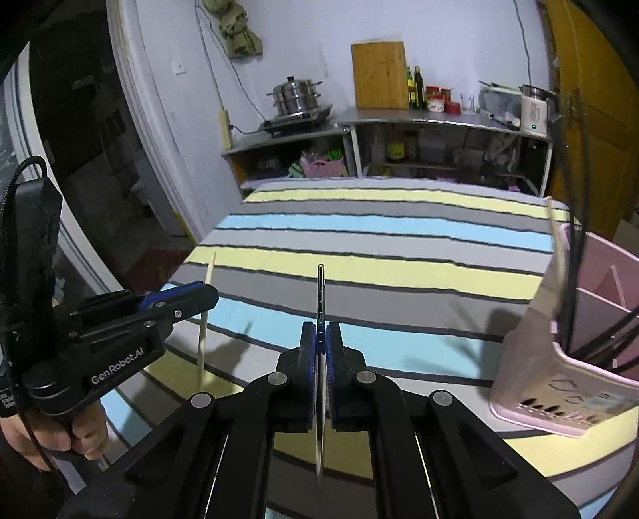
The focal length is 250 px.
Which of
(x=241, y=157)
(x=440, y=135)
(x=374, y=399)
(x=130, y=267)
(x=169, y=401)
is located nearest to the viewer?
(x=374, y=399)

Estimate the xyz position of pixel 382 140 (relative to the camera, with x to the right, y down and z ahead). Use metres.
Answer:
(0.370, -0.726, 1.242)

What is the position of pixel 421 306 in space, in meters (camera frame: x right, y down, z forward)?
(0.114, 0.042, 0.250)

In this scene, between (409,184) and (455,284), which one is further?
(409,184)

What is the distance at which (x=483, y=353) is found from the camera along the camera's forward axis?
190mm

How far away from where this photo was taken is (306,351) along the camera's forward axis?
0.096 m

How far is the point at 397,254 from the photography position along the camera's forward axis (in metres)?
0.315

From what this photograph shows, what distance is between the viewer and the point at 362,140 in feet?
3.807

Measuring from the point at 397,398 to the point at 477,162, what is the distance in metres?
1.502

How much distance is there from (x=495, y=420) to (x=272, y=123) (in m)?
1.345

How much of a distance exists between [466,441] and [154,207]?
2.308m

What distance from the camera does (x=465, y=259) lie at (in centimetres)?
28.2

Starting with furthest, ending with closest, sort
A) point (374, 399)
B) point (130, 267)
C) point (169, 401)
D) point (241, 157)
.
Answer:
point (130, 267)
point (241, 157)
point (169, 401)
point (374, 399)

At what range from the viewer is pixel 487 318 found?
215mm

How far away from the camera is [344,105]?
128.0 centimetres

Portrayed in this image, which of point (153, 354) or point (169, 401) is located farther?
point (169, 401)

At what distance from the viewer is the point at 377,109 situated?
3.794 feet

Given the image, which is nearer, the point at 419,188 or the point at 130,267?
the point at 419,188

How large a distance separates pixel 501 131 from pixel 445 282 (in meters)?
0.996

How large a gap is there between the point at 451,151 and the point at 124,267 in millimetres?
2825

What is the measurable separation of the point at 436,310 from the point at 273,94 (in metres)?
1.337

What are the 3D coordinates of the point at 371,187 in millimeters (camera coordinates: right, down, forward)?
(110, -164, 475)

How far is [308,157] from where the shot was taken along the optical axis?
3.909 ft
